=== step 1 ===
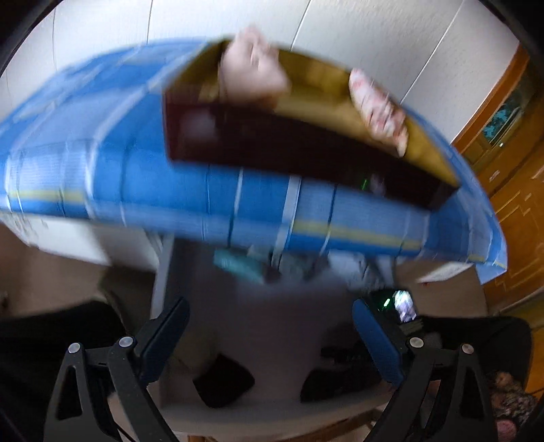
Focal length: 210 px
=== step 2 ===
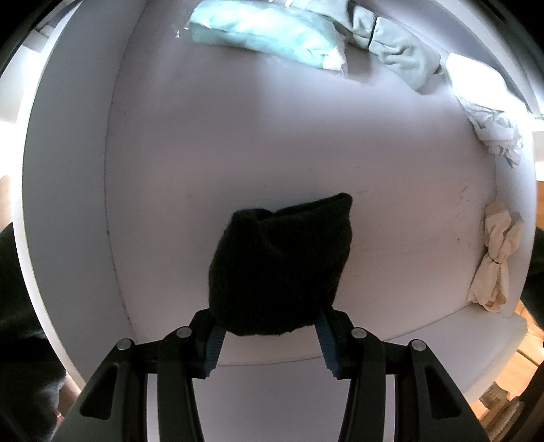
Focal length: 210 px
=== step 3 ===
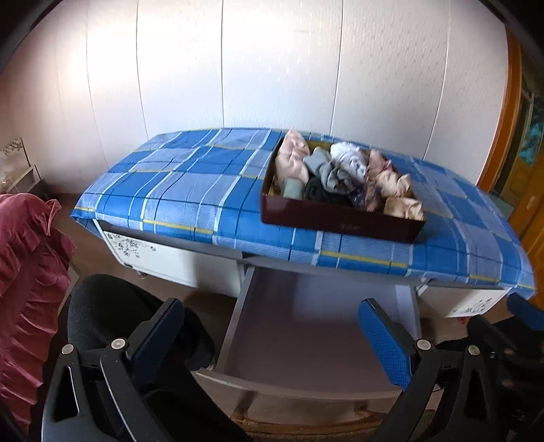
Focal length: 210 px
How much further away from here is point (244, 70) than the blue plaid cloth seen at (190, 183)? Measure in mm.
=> 140 millimetres.
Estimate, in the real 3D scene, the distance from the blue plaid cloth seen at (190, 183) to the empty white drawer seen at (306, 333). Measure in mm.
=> 434 millimetres.
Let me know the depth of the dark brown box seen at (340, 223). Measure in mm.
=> 305 millimetres.
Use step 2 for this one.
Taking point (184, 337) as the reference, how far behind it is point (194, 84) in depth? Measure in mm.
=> 48 millimetres.
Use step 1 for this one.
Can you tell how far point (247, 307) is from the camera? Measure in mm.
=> 353 millimetres.
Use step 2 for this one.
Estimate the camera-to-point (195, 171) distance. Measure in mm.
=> 135 millimetres.
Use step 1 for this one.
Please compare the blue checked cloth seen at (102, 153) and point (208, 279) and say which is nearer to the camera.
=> The blue checked cloth seen at (102, 153).
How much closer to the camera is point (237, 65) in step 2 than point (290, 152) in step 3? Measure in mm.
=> 291 millimetres.
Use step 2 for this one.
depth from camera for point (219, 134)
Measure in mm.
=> 132 millimetres.
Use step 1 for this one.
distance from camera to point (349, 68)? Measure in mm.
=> 417 millimetres.
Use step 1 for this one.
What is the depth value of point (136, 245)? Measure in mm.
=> 286 millimetres.
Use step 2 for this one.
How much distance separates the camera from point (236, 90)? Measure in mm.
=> 125 millimetres.
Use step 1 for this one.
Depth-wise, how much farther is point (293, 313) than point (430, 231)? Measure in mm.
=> 164 millimetres.
